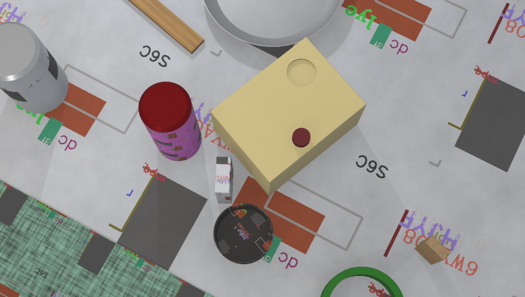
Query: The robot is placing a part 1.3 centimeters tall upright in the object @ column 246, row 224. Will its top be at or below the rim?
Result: Yes.
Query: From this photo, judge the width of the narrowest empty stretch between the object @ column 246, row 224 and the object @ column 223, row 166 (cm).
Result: About 0.7 centimeters.
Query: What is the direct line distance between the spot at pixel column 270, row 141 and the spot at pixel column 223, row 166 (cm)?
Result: About 5.7 centimeters.
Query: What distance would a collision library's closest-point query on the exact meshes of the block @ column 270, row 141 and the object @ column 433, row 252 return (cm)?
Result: About 14.9 centimeters.
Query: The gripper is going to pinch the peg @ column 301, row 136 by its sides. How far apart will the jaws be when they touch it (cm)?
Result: About 1.9 centimeters.
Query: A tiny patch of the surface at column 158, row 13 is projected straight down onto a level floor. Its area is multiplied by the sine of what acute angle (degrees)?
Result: About 90°.
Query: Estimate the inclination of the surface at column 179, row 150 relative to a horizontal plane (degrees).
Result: About 90°.
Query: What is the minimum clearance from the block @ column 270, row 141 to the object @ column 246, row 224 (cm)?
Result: About 2.2 centimeters.
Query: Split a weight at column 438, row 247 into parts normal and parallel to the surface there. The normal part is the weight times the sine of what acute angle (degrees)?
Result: About 89°.
